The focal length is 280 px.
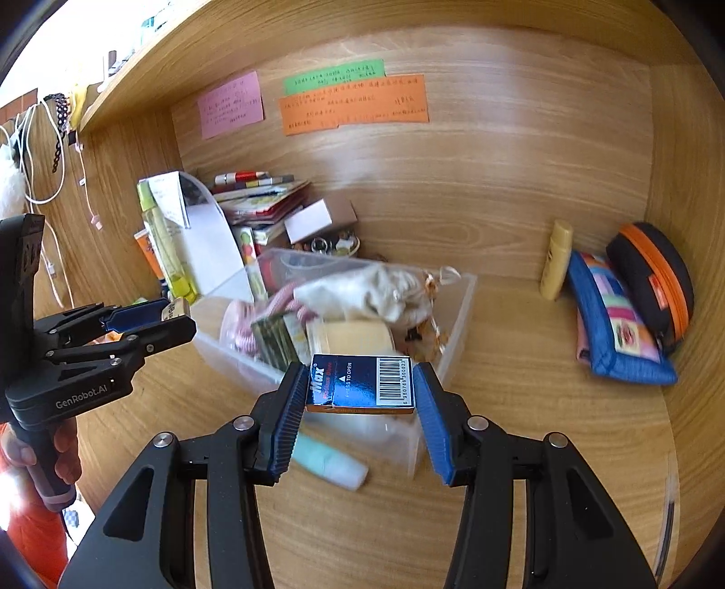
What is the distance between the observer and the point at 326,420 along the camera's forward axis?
0.628 feet

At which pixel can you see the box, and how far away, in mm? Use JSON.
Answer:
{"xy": [361, 384], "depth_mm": 116}

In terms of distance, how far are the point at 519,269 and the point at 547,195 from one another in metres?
0.114

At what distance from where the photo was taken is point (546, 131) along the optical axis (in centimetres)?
23.2

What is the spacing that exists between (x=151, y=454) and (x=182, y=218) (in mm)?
298

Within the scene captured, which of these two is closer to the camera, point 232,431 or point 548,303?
point 232,431

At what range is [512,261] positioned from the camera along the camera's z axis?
0.345 m

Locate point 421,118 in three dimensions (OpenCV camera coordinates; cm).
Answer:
(7.7, -22.3, 28.5)

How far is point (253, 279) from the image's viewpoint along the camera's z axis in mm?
337

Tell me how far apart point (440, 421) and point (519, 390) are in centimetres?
19.2

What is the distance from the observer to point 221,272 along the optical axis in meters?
0.383

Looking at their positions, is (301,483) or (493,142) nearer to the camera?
(301,483)

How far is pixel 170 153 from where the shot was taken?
402 millimetres

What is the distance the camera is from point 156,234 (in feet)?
1.100

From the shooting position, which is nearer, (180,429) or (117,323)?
(117,323)

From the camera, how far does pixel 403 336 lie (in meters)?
0.271

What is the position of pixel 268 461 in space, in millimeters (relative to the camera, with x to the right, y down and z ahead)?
(-24, 42, 62)

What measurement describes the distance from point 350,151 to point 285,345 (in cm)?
27.5
